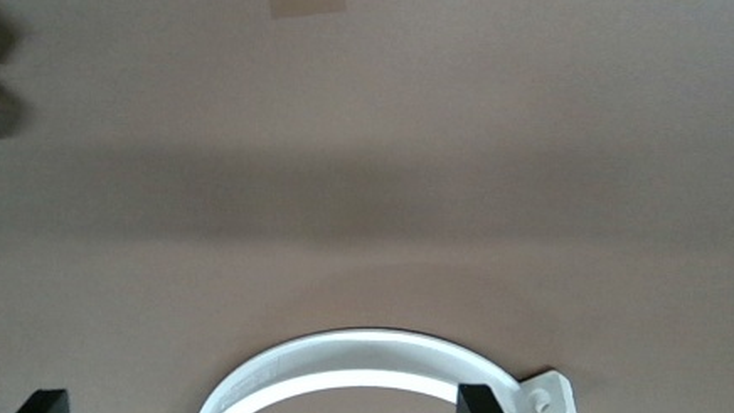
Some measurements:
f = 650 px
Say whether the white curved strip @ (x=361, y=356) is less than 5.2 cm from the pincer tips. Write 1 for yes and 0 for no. 0
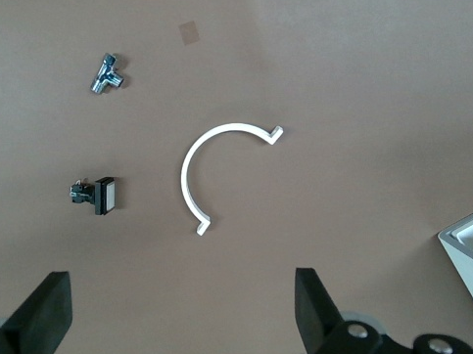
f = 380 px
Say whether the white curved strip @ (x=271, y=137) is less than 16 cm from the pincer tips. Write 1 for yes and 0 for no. 0
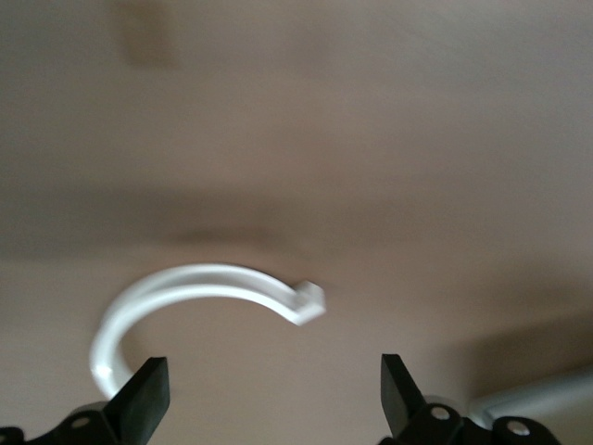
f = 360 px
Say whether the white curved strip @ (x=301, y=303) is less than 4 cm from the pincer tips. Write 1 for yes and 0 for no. 0
